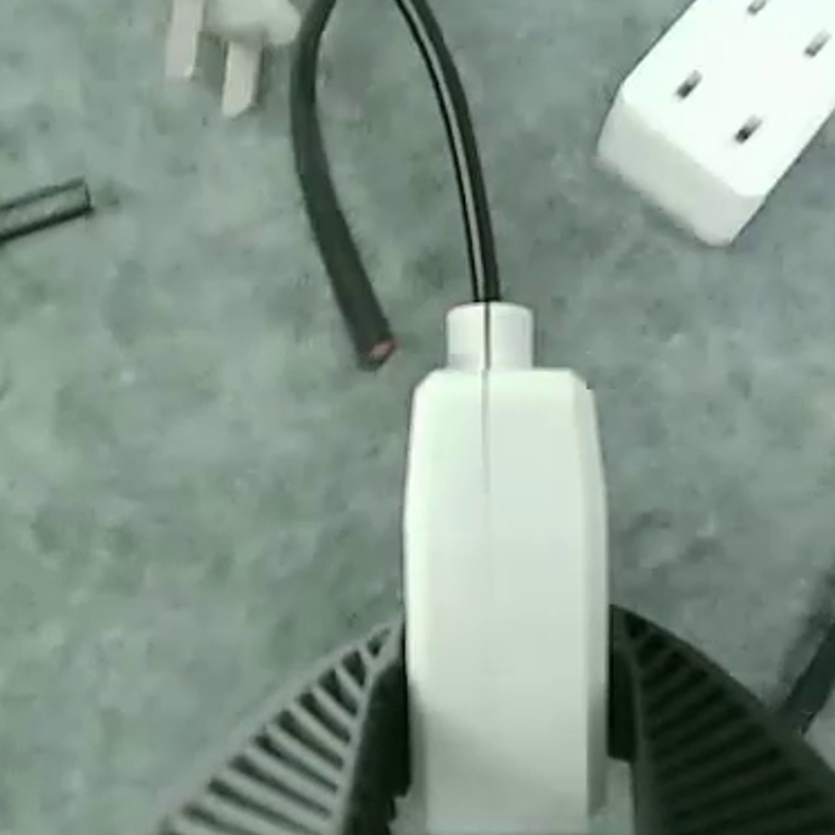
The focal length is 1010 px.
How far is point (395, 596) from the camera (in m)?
0.155
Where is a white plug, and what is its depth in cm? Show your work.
Location: (717, 113)
Edges: (675, 24), (816, 133)
Apparent span = √((816 − 675)² + (133 − 24)²) = 178 px
Real span ≈ 2.9 cm
Distance from the camera = focal length × real span ÷ apparent span = 1010 × 2.9 ÷ 178 = 16.5 cm
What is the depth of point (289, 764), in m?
0.096
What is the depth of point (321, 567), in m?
0.154
